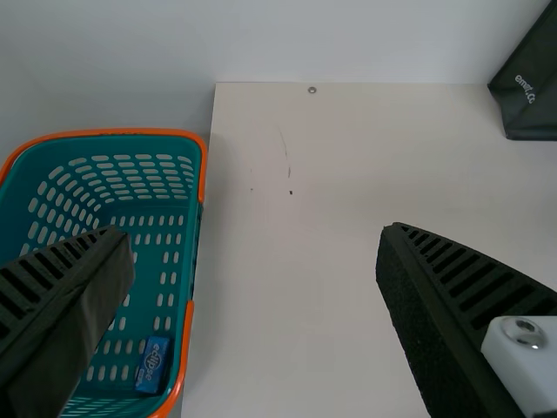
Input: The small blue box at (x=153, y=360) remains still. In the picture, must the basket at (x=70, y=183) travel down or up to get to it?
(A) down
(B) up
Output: (A)
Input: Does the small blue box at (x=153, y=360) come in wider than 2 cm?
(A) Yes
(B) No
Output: (A)
